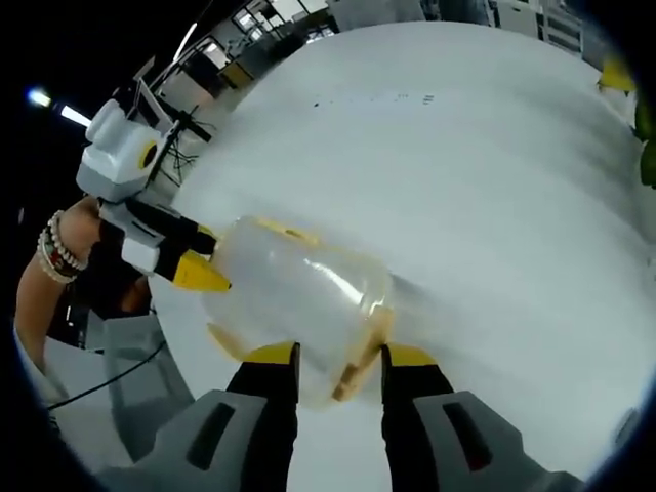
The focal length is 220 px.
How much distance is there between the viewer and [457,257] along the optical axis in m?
0.17

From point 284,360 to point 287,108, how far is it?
1.625ft

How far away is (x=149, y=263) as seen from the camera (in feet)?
0.39

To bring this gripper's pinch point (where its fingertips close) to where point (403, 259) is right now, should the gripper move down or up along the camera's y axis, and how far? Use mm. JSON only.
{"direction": "up", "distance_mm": 47}

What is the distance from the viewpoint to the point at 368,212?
0.734ft

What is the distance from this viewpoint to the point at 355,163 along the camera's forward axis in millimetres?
255

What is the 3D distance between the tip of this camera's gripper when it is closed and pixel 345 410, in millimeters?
102

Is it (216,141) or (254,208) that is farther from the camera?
(216,141)

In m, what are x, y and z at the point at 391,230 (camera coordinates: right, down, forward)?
(0.053, -0.019, 0.206)

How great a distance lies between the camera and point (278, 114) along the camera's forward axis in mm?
412

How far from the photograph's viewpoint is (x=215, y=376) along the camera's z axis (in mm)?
246

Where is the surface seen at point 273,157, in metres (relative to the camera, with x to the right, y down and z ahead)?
(-0.110, -0.162, 0.345)

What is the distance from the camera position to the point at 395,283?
7.39 inches

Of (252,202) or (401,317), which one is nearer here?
(401,317)

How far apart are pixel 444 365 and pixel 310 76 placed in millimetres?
647

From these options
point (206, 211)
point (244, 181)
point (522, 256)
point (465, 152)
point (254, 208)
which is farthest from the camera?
point (206, 211)

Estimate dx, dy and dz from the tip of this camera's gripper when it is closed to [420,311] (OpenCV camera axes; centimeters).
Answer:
(6.0, -0.4, 4.2)

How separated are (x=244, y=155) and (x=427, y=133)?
36.4 cm

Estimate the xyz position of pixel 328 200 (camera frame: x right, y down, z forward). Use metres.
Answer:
(-0.009, -0.059, 0.253)

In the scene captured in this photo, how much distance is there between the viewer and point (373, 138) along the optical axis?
256 millimetres

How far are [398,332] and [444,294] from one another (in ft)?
0.17

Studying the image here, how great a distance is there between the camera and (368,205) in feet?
0.74

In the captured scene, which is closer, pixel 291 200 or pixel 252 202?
pixel 291 200

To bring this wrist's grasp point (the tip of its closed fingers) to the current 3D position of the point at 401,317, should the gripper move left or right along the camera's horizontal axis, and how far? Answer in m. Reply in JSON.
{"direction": "right", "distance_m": 0.045}

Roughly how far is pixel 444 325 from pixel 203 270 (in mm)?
198

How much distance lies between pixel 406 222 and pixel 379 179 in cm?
6.3

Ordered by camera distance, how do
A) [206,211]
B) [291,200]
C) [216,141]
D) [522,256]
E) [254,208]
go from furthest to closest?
[216,141], [206,211], [254,208], [291,200], [522,256]
